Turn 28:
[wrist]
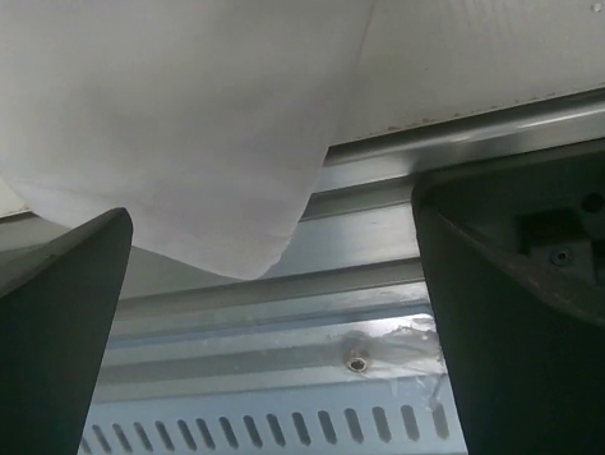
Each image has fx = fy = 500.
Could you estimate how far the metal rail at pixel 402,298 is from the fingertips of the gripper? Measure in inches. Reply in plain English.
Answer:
Looks like 2.3 in.
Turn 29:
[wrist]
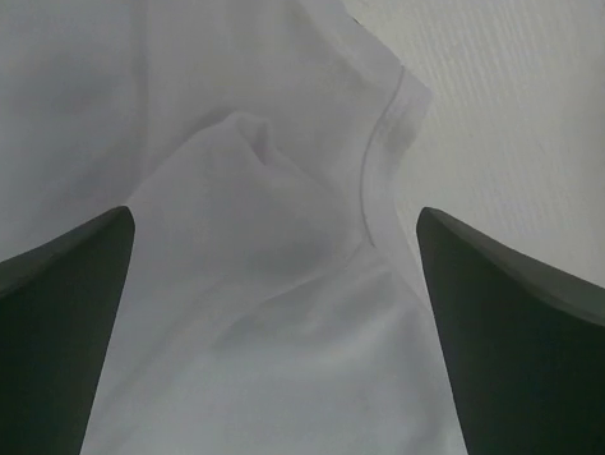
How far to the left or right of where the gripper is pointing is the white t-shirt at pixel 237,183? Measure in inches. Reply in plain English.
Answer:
It's 0.5 in left.
